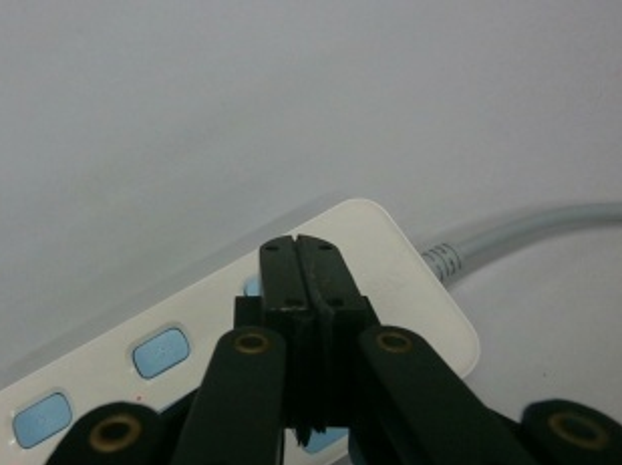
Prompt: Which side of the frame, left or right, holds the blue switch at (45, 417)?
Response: Left

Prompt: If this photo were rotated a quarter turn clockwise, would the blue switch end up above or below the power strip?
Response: Above

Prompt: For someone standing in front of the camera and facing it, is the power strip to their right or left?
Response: Right

